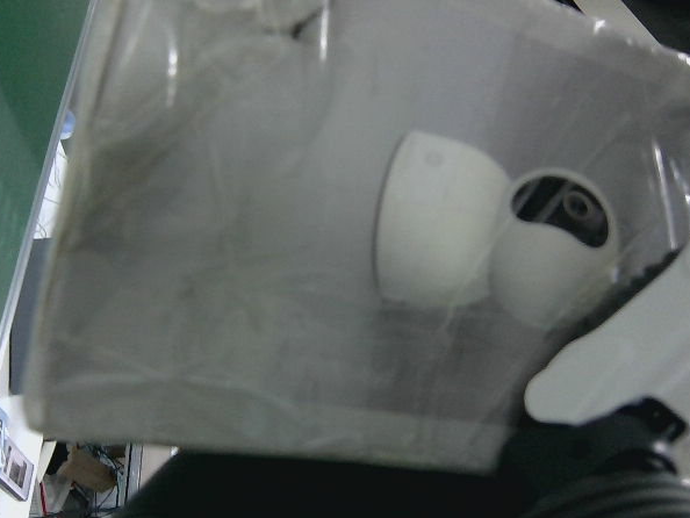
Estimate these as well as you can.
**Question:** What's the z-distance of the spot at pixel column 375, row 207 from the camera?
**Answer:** 142 mm, roughly.

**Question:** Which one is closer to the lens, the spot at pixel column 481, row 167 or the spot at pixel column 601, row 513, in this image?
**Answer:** The spot at pixel column 601, row 513 sits closer.

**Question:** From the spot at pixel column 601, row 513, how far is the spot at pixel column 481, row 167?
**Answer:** 88 mm or so.

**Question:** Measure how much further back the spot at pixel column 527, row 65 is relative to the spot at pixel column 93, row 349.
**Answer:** It's 38 mm deeper.

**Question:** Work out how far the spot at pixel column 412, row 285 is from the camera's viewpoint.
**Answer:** Maybe 141 mm.

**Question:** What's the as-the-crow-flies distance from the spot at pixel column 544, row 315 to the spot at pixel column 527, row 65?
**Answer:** About 74 mm apart.

